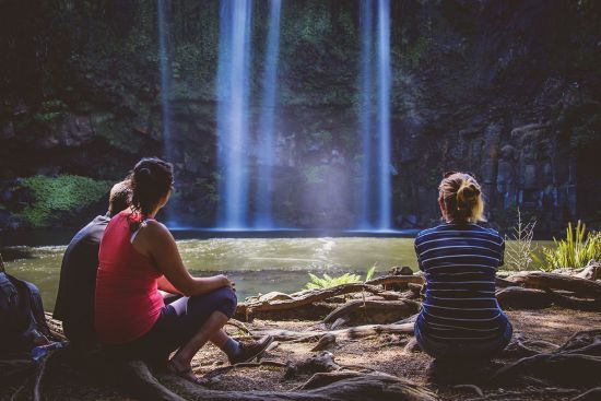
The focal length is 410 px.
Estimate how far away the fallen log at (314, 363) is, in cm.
251.0
